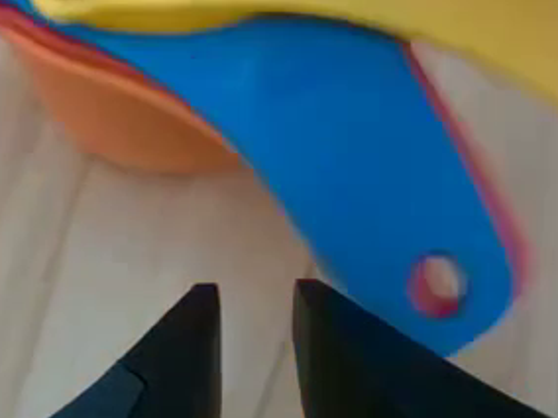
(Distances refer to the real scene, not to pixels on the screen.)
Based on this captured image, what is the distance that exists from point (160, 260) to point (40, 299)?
0.102 feet

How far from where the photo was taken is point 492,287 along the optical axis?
118 millimetres

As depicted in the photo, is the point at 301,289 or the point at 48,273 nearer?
the point at 301,289

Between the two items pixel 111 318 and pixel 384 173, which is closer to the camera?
pixel 384 173

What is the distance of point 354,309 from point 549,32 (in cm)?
6.9

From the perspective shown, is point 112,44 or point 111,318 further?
point 111,318

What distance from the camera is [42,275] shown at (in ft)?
0.505

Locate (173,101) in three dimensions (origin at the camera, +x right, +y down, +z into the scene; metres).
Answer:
(-0.021, -0.021, 0.122)

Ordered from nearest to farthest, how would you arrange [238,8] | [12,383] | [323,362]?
[323,362], [238,8], [12,383]

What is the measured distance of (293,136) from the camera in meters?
0.116

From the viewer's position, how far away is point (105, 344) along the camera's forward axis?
0.149 m

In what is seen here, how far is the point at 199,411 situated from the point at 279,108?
0.210 ft

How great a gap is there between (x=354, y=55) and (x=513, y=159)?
81 millimetres

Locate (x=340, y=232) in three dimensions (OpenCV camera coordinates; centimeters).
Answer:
(1.1, 0.4, 11.6)

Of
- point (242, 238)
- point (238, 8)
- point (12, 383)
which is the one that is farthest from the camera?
point (242, 238)

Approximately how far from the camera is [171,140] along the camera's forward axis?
15.0 centimetres

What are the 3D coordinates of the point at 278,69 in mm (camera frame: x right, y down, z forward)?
(-1, -25, 116)

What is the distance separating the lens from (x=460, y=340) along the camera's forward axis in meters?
0.117

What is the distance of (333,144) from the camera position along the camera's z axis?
11.6 cm

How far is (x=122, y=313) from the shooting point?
0.152 m

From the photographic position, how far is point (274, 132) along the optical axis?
0.379ft
